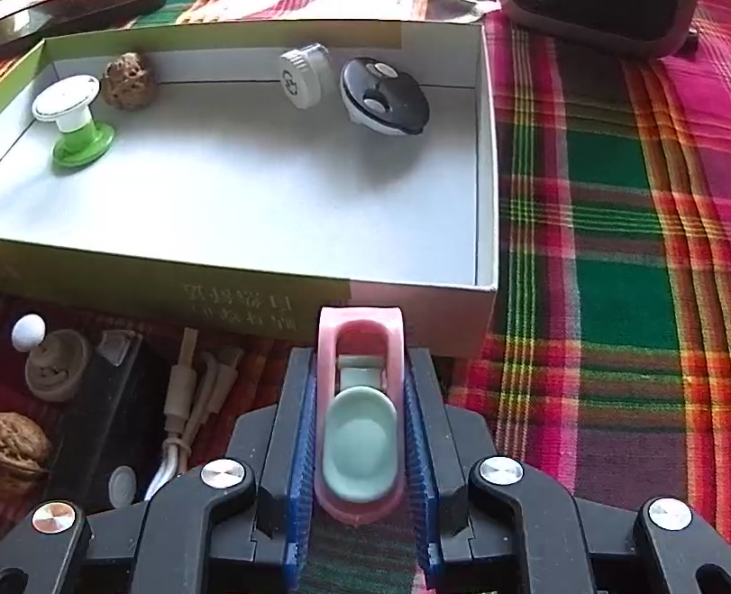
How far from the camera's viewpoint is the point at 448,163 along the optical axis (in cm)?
21.5

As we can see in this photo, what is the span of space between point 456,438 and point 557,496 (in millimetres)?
22

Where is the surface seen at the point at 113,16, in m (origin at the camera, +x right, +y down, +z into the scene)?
(-0.176, -0.189, 0.319)

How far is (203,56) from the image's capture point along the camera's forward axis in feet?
0.816

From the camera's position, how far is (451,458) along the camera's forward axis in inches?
3.41

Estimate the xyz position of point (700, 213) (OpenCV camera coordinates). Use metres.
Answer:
(0.137, -0.030, 0.196)

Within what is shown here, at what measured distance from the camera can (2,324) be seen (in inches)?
7.14

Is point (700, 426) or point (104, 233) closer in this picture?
point (700, 426)

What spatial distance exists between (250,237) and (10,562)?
0.153m

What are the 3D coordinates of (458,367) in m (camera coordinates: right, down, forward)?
(0.028, 0.022, 0.167)

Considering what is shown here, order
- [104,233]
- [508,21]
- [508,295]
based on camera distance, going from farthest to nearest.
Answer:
1. [508,21]
2. [104,233]
3. [508,295]

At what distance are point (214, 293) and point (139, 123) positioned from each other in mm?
140

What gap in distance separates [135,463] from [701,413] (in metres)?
0.167

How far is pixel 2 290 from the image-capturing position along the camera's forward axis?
0.184m

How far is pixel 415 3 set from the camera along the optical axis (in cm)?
30.5

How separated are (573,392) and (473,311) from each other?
4.6cm

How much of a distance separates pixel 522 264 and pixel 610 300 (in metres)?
0.034

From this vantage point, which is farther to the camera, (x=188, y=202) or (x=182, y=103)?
(x=182, y=103)

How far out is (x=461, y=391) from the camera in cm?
16.2

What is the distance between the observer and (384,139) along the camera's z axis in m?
0.225

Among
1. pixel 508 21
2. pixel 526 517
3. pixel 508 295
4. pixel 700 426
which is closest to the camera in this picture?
pixel 526 517

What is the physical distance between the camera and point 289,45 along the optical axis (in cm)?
23.8

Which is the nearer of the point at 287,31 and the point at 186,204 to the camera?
the point at 186,204
